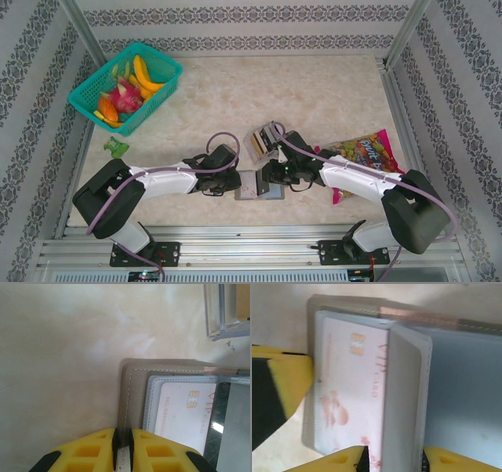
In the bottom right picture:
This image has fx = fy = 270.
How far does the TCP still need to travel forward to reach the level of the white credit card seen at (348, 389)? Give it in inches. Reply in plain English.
Looking down the gripper's axis, the fingertips are behind the white credit card seen at (348, 389) by 2.5 in.
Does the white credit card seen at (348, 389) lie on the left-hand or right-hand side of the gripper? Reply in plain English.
The lateral correction needed for the white credit card seen at (348, 389) is to the left.
